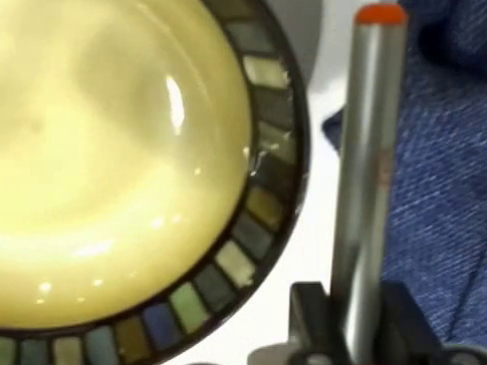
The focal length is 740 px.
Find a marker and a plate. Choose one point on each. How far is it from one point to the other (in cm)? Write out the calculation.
Marker: at (372, 158), depth ≈ 15.3 cm
Plate: at (16, 118), depth ≈ 29.3 cm
Offset across the image ≈ 11.6 cm
Depth offset = 29.3 - 15.3 = 14.0 cm
Total distance = sqrt(offset across the image^2 + depth offset^2) = sqrt(11.6^2 + 14.0^2) = 18.2 cm
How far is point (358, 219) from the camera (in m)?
0.16
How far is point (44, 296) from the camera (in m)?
0.32
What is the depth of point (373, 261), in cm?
15.9
